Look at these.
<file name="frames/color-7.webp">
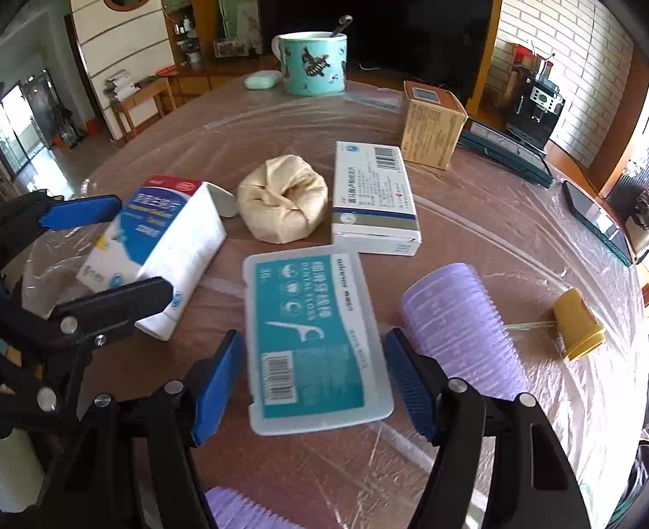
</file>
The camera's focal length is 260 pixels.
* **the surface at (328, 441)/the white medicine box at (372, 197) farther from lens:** The white medicine box at (372, 197).
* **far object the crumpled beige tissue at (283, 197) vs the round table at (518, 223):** The round table.
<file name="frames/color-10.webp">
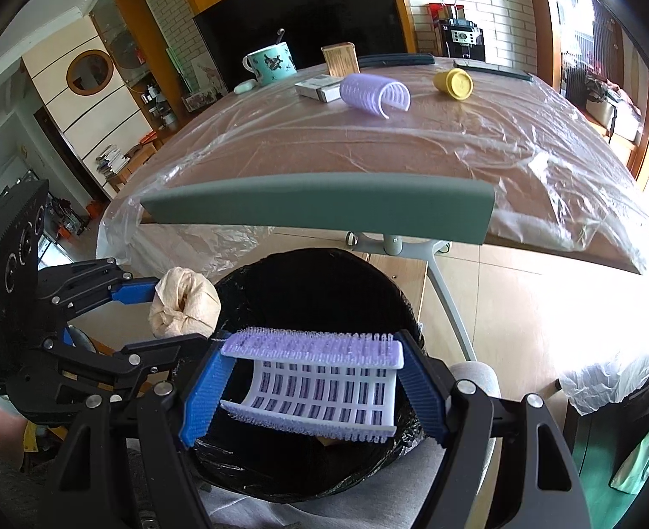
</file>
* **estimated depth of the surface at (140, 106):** 1865 millimeters.
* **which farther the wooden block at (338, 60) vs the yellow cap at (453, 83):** The wooden block.
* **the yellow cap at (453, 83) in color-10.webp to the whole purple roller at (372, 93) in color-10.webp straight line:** 98 millimeters.
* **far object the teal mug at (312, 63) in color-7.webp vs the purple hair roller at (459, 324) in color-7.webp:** The teal mug.
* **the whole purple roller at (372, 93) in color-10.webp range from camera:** 196 millimeters.
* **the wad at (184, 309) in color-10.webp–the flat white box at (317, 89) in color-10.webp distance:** 284 millimeters.
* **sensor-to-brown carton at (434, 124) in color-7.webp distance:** 170 millimeters.
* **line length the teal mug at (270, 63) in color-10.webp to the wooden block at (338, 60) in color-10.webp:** 172 millimeters.
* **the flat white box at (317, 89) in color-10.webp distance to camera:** 270 millimeters.
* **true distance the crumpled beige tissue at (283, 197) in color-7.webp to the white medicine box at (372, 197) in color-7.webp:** 53 millimeters.
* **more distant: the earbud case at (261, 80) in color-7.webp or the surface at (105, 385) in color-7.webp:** The earbud case at (261, 80) in color-7.webp.
